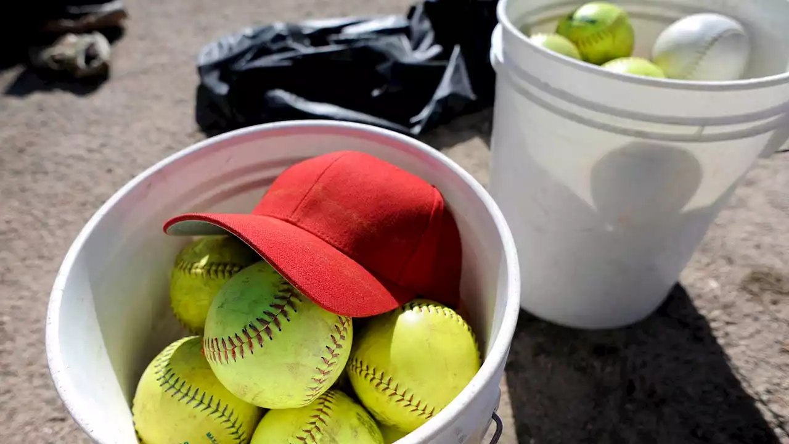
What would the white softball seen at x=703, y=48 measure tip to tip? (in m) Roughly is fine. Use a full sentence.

Judging from the image, the white softball seen at x=703, y=48 is about 0.08 metres long.

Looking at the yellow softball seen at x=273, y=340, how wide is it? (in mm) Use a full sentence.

For the yellow softball seen at x=273, y=340, the width is 92 millimetres.

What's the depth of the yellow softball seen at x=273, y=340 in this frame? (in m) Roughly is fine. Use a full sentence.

From the lens, the yellow softball seen at x=273, y=340 is about 0.45 metres away.

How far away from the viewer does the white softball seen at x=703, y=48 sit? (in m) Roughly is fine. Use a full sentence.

The range from the camera to the white softball seen at x=703, y=48 is 0.62 metres.

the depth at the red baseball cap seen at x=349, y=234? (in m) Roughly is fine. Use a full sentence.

Relative to the camera, the red baseball cap seen at x=349, y=234 sits at a depth of 0.51 metres.

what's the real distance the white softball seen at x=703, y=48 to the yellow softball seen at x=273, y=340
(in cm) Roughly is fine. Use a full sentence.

The actual distance between the white softball seen at x=703, y=48 and the yellow softball seen at x=273, y=340 is close to 44 centimetres.

